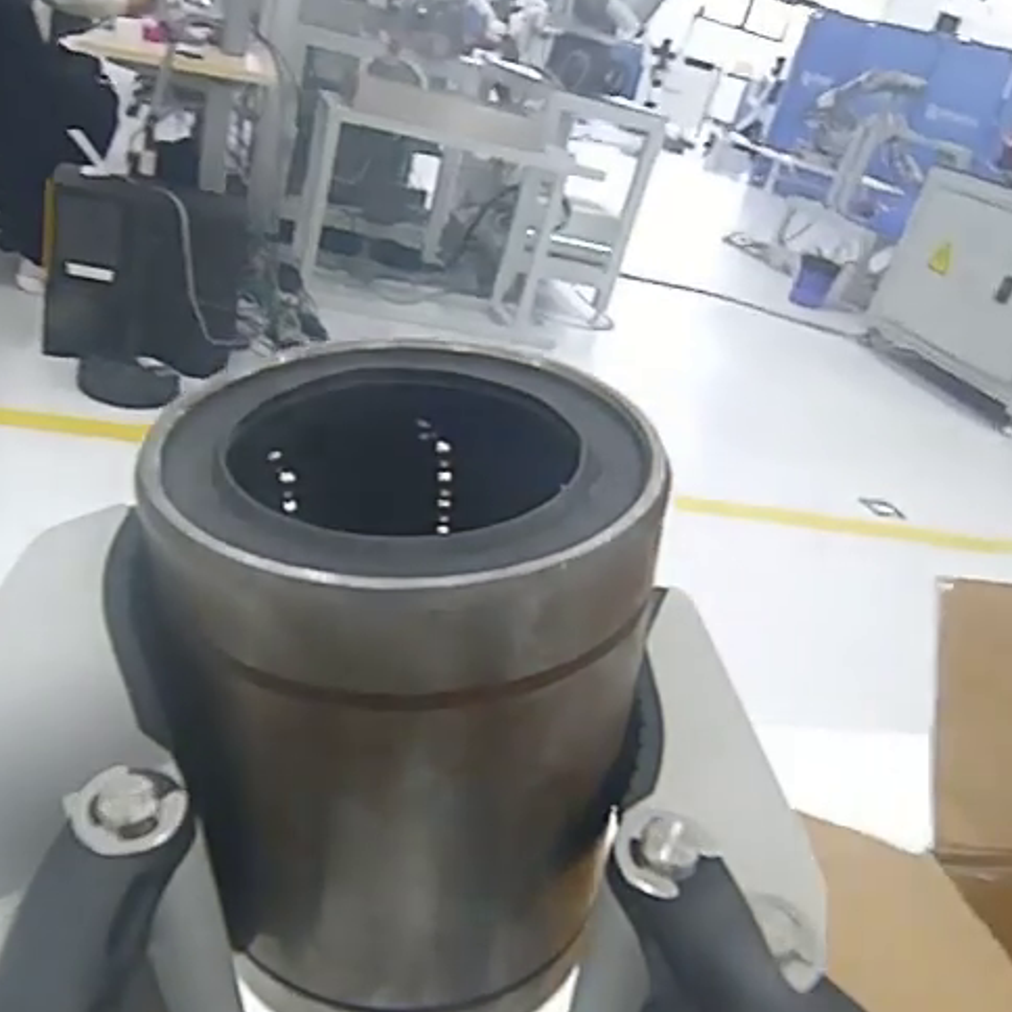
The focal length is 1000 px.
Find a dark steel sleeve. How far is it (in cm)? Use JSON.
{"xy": [404, 695], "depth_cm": 8.8}
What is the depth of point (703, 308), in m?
5.005
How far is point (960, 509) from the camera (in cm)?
335.8
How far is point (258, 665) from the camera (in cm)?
8.9
